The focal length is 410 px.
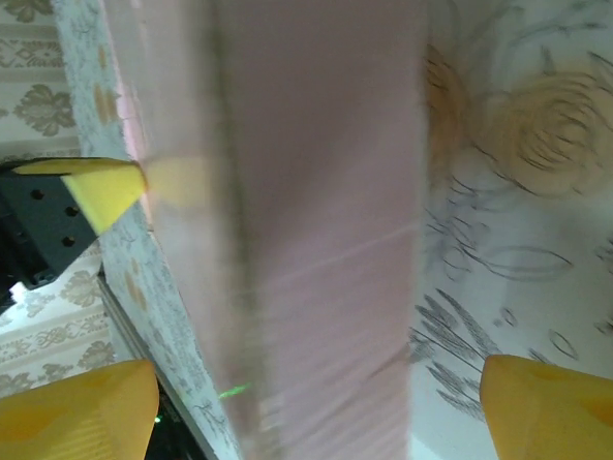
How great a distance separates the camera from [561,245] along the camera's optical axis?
0.289 feet

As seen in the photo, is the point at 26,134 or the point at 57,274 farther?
the point at 26,134

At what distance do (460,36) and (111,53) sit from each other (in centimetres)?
30.6

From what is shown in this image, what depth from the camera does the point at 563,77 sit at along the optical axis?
0.08 m

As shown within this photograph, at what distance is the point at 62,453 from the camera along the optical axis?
0.06m

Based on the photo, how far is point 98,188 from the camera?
0.696 feet

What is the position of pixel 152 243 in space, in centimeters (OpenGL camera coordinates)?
(-13.3, -1.2, -35.1)

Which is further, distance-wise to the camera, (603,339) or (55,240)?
(55,240)

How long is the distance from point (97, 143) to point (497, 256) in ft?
1.44

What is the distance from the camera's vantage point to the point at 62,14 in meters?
0.42

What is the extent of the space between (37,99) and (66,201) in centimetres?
43.2

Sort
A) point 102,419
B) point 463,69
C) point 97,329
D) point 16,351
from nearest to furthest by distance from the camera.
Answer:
point 102,419 → point 463,69 → point 16,351 → point 97,329

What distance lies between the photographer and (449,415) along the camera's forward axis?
0.418 ft

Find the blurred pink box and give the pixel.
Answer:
[311,244]

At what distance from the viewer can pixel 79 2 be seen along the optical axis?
355 mm

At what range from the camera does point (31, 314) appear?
0.62m

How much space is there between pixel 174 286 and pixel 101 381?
26.0cm

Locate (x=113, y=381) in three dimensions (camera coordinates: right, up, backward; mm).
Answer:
(-38, -30, -80)
